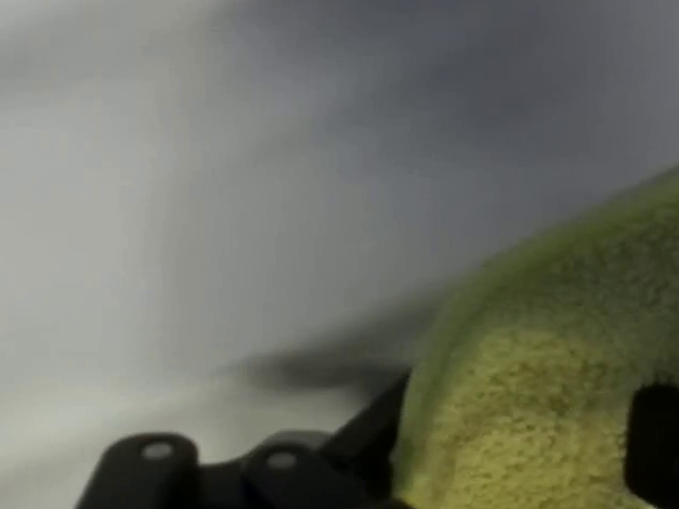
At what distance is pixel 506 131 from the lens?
13.4cm

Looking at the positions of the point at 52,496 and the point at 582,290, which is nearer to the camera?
the point at 582,290

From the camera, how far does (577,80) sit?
0.427ft

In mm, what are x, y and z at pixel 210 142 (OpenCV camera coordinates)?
(-22, -19, 141)

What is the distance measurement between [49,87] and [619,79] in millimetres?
96

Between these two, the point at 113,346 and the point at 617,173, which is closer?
the point at 617,173

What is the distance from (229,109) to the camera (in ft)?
0.45

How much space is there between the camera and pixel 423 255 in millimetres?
143

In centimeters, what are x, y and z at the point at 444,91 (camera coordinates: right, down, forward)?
(1.8, -2.7, 13.3)

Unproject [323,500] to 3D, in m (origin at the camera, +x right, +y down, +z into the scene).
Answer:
(-0.002, 0.034, 0.108)

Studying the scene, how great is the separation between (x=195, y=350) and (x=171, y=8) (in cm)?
6.2

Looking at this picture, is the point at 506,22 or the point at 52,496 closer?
the point at 506,22

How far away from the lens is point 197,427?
0.16 metres

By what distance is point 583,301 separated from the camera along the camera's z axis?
0.13 metres

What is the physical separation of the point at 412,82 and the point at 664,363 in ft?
0.21

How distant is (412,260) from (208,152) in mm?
41

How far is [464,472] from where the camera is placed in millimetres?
142

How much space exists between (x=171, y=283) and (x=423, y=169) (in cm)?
5.2

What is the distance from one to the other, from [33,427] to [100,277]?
3.8 centimetres

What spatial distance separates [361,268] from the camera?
145mm

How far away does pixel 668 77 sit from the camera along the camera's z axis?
5.05 inches
